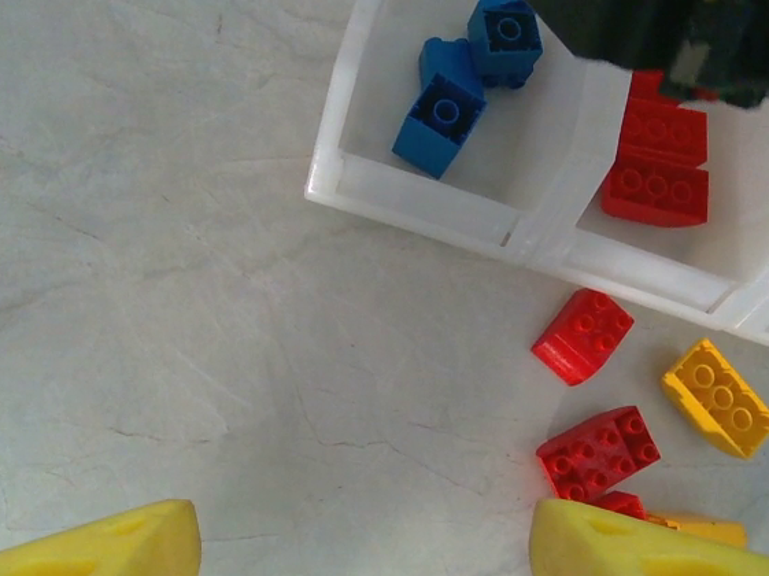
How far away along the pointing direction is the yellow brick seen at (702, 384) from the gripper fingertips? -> 185 mm
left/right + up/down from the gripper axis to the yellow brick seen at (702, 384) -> 191 mm right and 88 mm down
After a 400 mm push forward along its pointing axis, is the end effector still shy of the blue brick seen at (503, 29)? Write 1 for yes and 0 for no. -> 0
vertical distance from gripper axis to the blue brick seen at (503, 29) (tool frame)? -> 90 mm up
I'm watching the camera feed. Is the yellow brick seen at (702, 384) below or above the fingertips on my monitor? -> above
